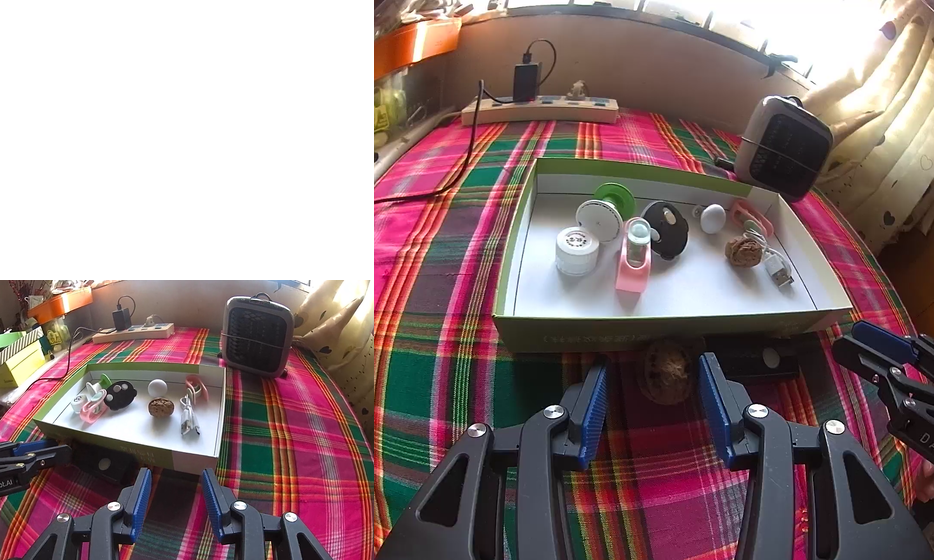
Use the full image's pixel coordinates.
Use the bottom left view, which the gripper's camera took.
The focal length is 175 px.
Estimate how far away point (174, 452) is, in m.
0.136
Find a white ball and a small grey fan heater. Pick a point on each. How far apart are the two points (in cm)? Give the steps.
White ball: at (158, 387), depth ~ 22.3 cm
Small grey fan heater: at (256, 336), depth ~ 21.5 cm
Offset across the image ~ 17.0 cm
Depth offset = 22.3 - 21.5 = 0.8 cm
Straight-line distance = sqrt(offset across the image**2 + depth offset**2) = sqrt(17.0**2 + 0.8**2) = 17.0 cm
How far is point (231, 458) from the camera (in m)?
0.167
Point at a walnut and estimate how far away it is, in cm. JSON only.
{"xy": [161, 407], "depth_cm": 19.1}
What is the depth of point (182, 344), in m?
0.375
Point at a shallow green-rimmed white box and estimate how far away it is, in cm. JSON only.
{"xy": [190, 454], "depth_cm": 13.3}
